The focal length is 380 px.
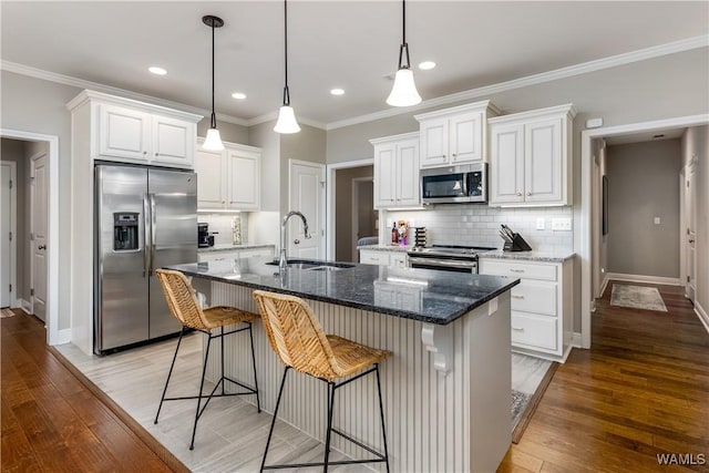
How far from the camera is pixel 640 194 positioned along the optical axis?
7.26 metres

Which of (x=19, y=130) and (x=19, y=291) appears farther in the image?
(x=19, y=291)

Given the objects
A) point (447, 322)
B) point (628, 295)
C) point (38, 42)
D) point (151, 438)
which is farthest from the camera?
point (628, 295)

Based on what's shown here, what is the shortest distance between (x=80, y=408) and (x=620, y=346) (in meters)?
4.62

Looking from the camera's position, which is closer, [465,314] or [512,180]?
[465,314]

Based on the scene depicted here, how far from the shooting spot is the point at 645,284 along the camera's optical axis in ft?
23.1

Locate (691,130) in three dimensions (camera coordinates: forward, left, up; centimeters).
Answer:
(537, -476, 150)

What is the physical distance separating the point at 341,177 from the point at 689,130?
18.3ft

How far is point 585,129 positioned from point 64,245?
5.33 metres

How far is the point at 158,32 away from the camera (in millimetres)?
2992

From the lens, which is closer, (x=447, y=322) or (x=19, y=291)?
(x=447, y=322)

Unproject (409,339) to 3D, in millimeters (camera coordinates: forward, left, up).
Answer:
(1817, -262, -493)

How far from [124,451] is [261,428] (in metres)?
0.74

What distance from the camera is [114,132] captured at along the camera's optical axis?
3646 mm

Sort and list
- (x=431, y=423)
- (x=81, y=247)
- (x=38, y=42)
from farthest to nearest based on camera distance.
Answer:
(x=81, y=247) > (x=38, y=42) > (x=431, y=423)

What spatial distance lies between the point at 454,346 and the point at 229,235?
4.43m

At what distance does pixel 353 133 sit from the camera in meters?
5.49

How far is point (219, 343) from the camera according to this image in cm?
297

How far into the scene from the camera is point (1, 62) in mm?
3479

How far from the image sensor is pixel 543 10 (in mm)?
2707

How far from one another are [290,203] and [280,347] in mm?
3790

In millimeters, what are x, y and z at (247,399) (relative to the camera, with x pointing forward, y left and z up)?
(2684, 755, -1150)

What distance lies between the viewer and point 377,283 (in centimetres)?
201
